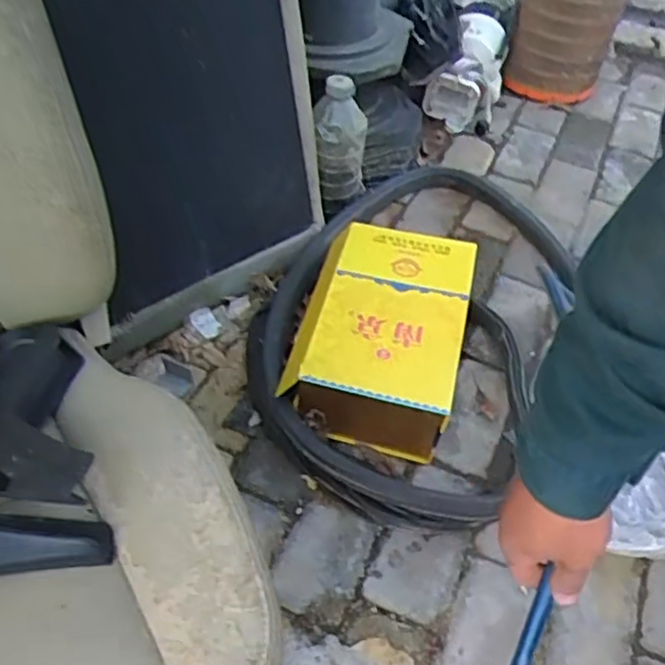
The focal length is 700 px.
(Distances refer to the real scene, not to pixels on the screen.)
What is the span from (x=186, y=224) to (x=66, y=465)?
58.7 cm

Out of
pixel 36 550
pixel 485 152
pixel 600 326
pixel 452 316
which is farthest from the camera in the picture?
pixel 485 152

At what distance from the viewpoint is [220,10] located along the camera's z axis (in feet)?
3.067

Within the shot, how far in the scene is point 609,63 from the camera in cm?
165.3

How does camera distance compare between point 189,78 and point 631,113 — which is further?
point 631,113

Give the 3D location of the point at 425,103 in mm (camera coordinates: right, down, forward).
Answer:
(182, -450, 1369)

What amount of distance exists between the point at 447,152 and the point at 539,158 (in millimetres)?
182

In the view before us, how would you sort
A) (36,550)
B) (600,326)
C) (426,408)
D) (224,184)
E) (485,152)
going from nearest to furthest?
(600,326), (36,550), (426,408), (224,184), (485,152)

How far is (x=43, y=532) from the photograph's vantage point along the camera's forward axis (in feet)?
1.749

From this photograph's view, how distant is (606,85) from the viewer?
1.602 metres

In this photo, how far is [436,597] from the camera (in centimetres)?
78.2

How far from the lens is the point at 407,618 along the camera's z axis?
771 mm

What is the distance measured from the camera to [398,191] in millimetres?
1245

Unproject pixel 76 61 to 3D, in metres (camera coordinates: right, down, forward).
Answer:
(-0.307, -0.325, 0.838)

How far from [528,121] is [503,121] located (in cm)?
6.3

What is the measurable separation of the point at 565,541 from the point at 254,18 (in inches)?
32.12

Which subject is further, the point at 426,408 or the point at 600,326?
the point at 426,408

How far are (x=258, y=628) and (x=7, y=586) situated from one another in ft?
0.635

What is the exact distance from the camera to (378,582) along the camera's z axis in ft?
2.603

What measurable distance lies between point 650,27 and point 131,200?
145.0 cm

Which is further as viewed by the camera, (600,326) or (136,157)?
(136,157)

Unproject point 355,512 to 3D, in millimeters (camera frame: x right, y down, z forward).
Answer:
(28, 216, 840)

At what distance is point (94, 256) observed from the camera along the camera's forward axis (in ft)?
2.050
